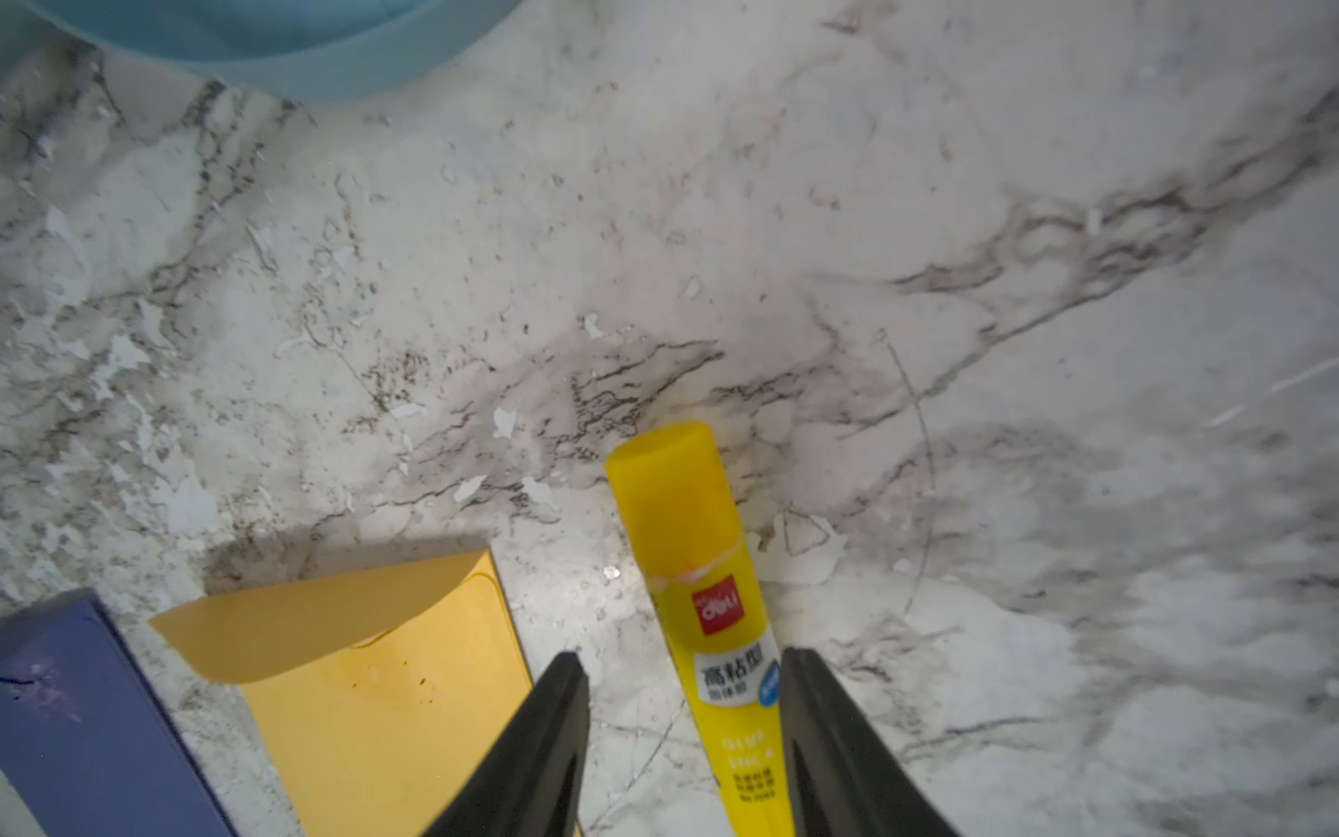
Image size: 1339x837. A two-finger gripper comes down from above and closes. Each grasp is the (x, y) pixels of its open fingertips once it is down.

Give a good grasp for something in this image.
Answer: [[296, 521], [346, 680]]

